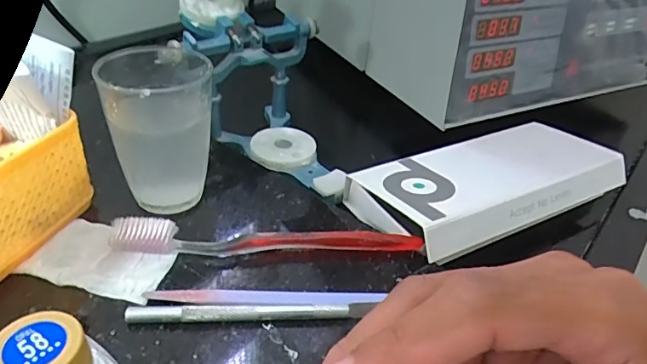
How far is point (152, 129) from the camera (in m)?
0.287
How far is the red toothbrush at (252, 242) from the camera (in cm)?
30.5
